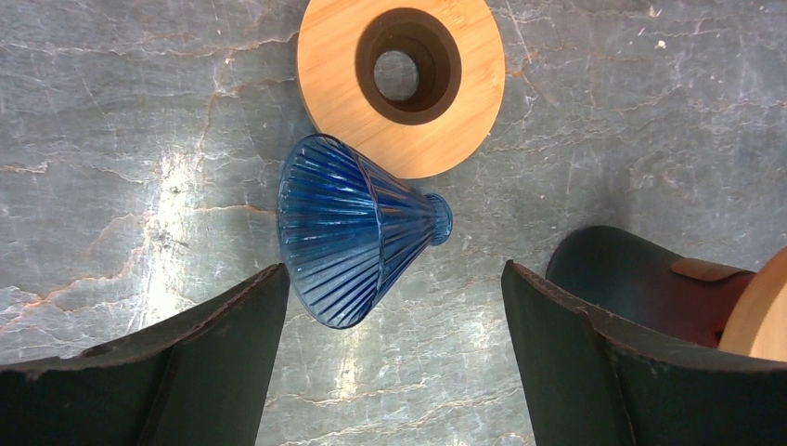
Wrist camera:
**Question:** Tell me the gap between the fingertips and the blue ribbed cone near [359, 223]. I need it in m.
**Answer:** Roughly 0.041 m.

